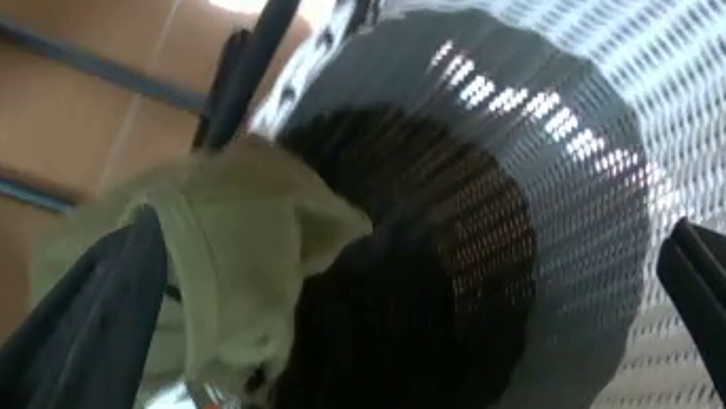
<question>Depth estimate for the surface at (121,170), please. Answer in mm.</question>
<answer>757 millimeters</answer>
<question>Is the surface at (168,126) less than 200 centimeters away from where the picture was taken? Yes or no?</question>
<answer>yes</answer>
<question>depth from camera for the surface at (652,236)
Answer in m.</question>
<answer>0.578 meters</answer>
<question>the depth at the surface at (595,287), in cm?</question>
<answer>61.5 centimeters</answer>
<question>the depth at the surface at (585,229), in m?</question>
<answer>0.664 meters</answer>
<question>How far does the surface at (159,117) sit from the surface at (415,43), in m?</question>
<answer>0.318 meters</answer>
